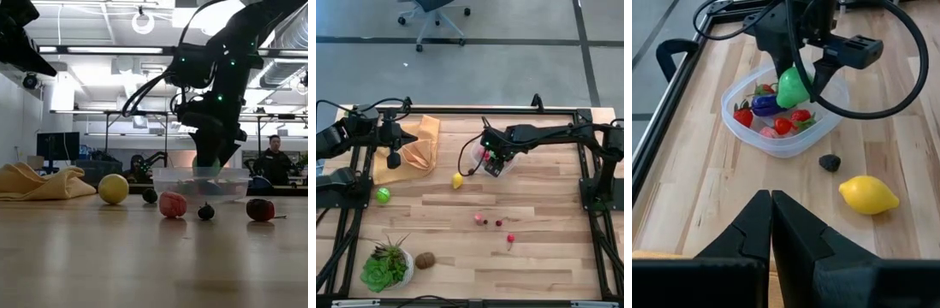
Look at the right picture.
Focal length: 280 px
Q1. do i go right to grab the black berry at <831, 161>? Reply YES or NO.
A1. YES.

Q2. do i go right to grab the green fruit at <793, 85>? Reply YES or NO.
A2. YES.

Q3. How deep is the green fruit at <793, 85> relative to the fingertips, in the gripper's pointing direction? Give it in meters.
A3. 0.303 meters ahead.

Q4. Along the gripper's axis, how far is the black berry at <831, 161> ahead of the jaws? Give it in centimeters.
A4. 24.9 centimeters ahead.

